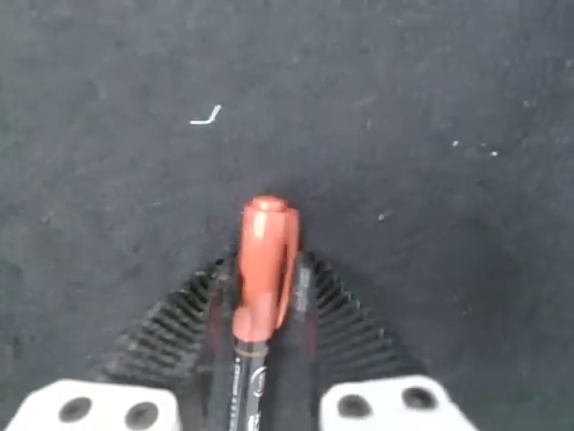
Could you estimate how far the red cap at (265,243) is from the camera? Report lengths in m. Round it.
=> 0.11 m
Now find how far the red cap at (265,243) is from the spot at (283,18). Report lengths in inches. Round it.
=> 2 in
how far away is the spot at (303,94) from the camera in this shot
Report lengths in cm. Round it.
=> 11 cm
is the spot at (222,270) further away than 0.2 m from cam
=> No
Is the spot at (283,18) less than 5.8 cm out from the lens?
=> No
